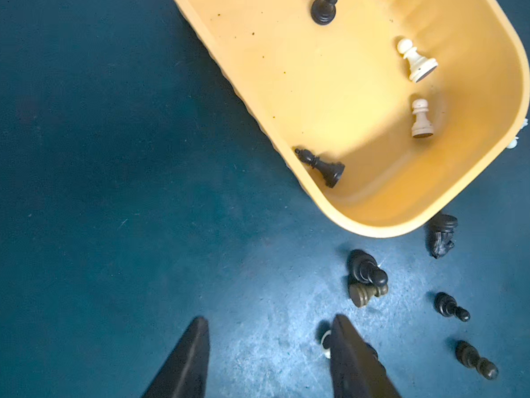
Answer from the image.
In the wrist camera image, does the gripper need to move up or down to point straight at the storage box at [308, 86]?
Answer:
up
Relative to the TCP, is the storage box at [308, 86] off to the right?
Answer:
yes
Tell me how far into the scene the storage box at [308, 86] sits, measured from the camera. Answer in cm.
Answer:
roughly 22.8 cm
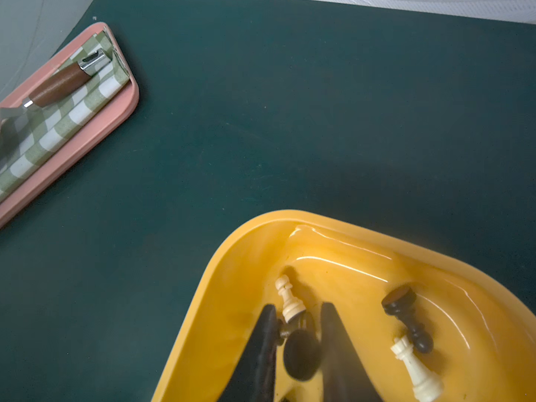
In the wrist camera image, does the gripper need to move up or down to point straight at the cream queen at [418, 373]?
Answer:
down
Relative to the TCP, is the cream queen at [418, 373] off to the right?
Answer:
yes
Tell me how far into the scene the cream pawn at [290, 298] sits, measured from the camera. Answer in cm.
Answer:
roughly 17.3 cm
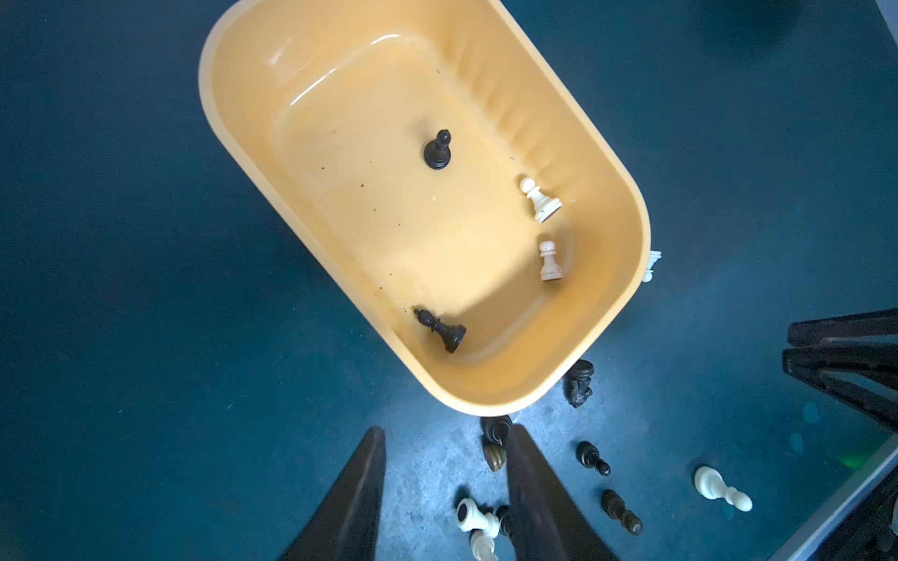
In the wrist camera image, does the gripper need to move up or down to point straight at the box at [369, 204]?
Answer:
up
Relative to the TCP, is the box at [369, 204] off to the right?
Answer:
no
Tell me how far into the scene the box at [369, 204] sits, measured from the camera. Answer in cm.
Answer:
roughly 21.4 cm
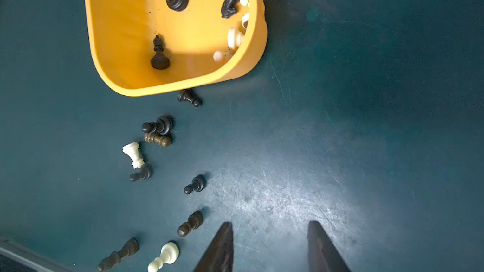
In the wrist camera image, does the gripper need to move up or down to point straight at the white pawn at [165, 257]?
Answer:
down
Relative to the TCP, is the white pawn at [165, 257] off to the right?
Answer:
no
Tell me how far into the scene the white pawn at [165, 257] sits, measured from the camera. Answer in cm.
Answer:
roughly 24.8 cm
